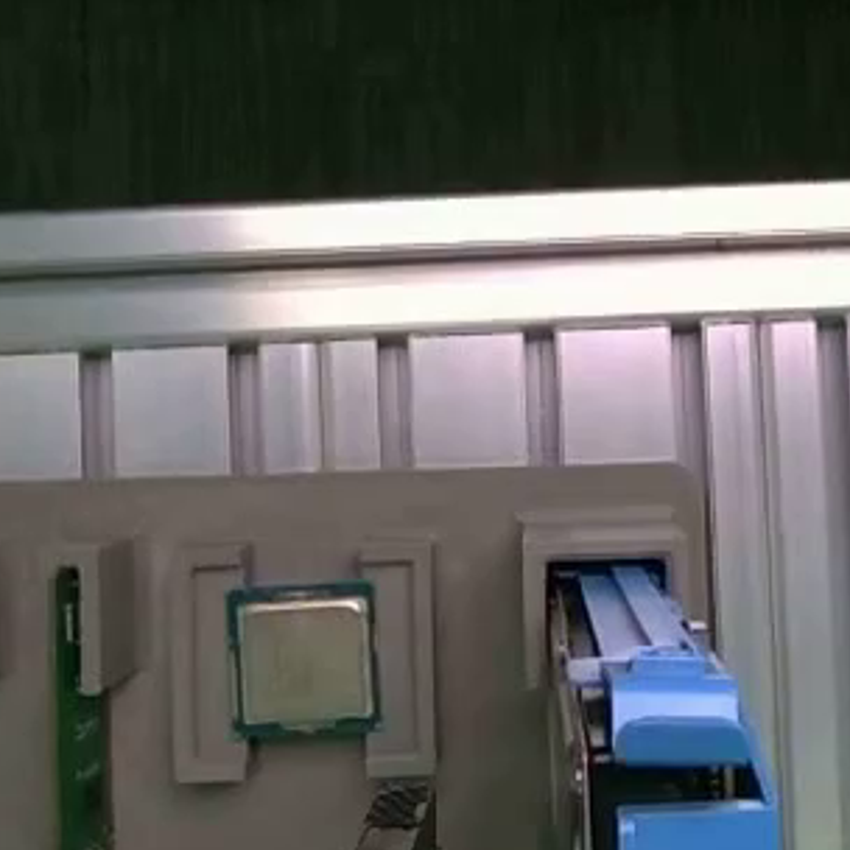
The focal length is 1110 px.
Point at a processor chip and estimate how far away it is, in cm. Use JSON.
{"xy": [297, 638], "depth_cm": 27.2}
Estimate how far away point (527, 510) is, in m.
0.288
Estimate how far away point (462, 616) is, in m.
0.285
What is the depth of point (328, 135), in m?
1.118
